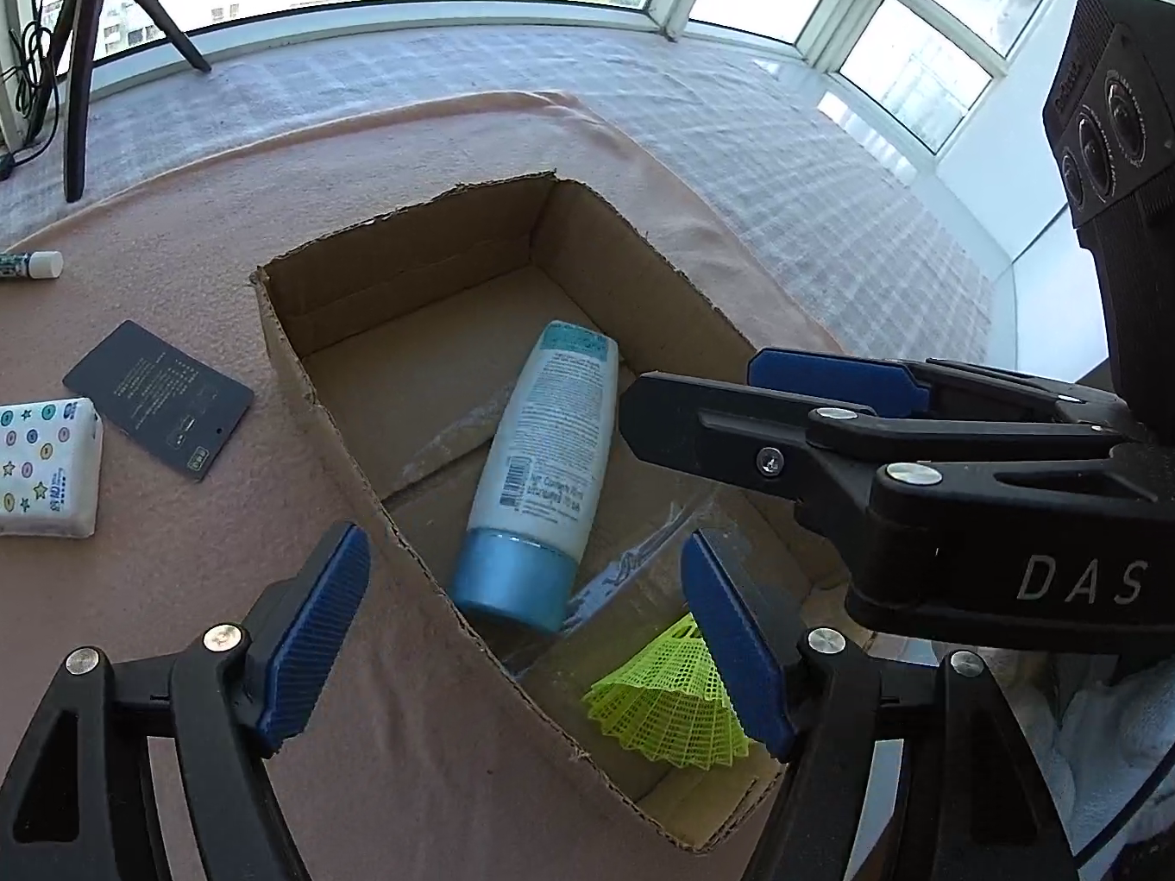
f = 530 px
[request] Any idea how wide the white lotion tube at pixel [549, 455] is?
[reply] 4.6 cm.
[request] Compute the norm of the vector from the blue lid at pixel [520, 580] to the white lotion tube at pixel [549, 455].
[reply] 5.3 cm.
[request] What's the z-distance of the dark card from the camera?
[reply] 20.3 cm.
